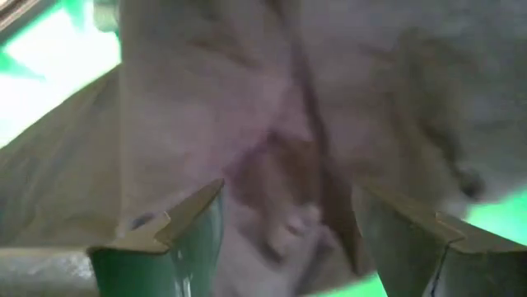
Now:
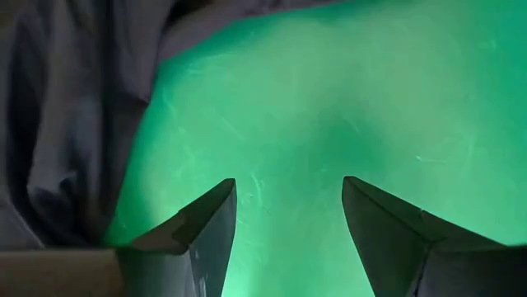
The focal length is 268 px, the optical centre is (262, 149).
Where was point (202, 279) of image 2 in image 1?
on the gripper
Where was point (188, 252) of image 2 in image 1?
on the gripper
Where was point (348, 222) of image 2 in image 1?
on the gripper
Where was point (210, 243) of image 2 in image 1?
on the gripper
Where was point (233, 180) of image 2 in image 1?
on the gripper
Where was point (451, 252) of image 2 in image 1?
on the gripper
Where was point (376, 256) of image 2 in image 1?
on the gripper
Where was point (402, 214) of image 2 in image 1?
on the gripper
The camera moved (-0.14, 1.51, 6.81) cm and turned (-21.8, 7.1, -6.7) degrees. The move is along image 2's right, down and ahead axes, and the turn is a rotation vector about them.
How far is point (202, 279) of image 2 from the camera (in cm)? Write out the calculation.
Match in image 1: it moves with the camera, so can't triangulate
Estimated depth ≈ 6.6 cm
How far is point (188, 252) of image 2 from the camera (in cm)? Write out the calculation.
Match in image 1: it moves with the camera, so can't triangulate
Estimated depth ≈ 5.7 cm
